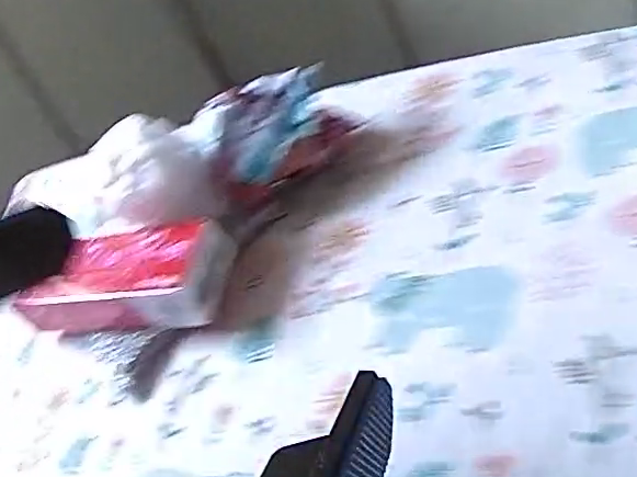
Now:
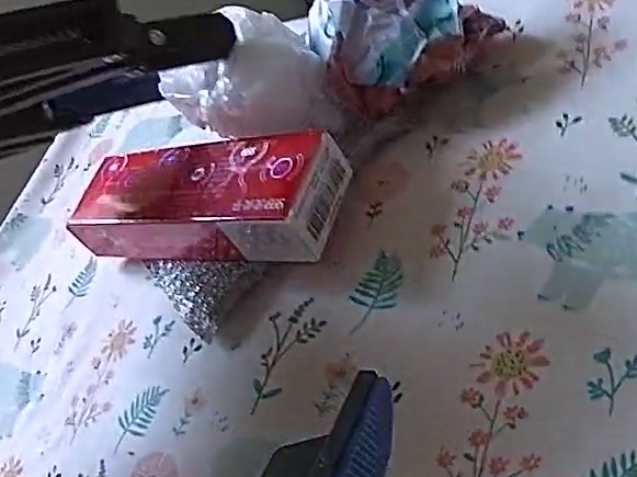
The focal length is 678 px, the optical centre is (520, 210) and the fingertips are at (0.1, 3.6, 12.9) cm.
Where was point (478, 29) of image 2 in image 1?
[335, 127]
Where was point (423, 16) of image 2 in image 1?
[287, 121]
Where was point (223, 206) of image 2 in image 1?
[133, 284]
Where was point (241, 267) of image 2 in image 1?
[150, 333]
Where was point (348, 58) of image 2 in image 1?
[227, 159]
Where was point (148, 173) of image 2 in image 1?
[78, 260]
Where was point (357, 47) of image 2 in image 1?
[234, 150]
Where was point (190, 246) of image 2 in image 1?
[110, 318]
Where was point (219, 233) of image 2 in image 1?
[131, 306]
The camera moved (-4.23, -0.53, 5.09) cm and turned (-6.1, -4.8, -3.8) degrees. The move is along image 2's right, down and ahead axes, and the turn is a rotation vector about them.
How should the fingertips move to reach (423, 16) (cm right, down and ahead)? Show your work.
In image 1: (287, 121)
Lens distortion: too large to triangulate
Depth by eye: about 25.2 cm
Right of the camera: about -3.7 cm
Down from the camera: about -7.5 cm
From the fingertips = (right, down, depth) - fingertips = (-3.7, -7.5, 25.2) - (0.1, 3.6, 12.9) = (-3.8, -11.1, 12.3) cm
Between the fingers? no
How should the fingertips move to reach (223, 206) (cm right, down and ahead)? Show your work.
In image 1: (133, 284)
Lens distortion: too large to triangulate
Depth by eye: about 22.6 cm
Right of the camera: about -10.7 cm
Down from the camera: about -0.1 cm
From the fingertips = (right, down, depth) - fingertips = (-10.7, -0.1, 22.6) - (0.1, 3.6, 12.9) = (-10.8, -3.7, 9.7) cm
Between the fingers? no
